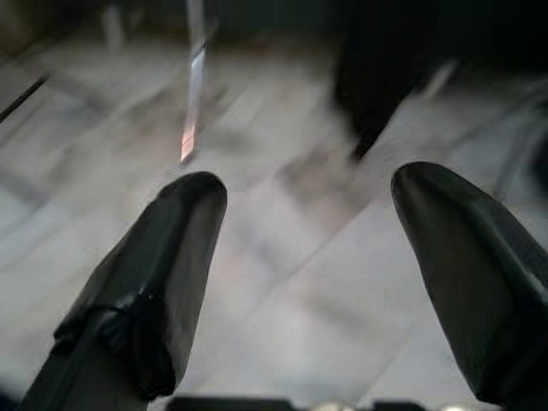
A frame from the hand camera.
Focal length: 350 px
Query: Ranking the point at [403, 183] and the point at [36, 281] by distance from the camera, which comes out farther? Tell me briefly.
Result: That would be the point at [36, 281].
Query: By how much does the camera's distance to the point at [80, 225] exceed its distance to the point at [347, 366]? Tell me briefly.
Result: Close to 0.130m.
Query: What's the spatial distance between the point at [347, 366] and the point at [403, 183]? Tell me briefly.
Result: roughly 0.832m
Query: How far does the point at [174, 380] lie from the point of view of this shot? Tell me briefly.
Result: About 0.076m.
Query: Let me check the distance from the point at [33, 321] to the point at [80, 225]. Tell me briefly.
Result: It comes to 0.258m.
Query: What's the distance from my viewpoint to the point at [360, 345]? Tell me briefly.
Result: I'd say 0.847m.
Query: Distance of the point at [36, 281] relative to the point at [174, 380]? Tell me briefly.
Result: 1.000m
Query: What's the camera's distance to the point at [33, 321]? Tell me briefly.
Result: Its depth is about 0.831m.
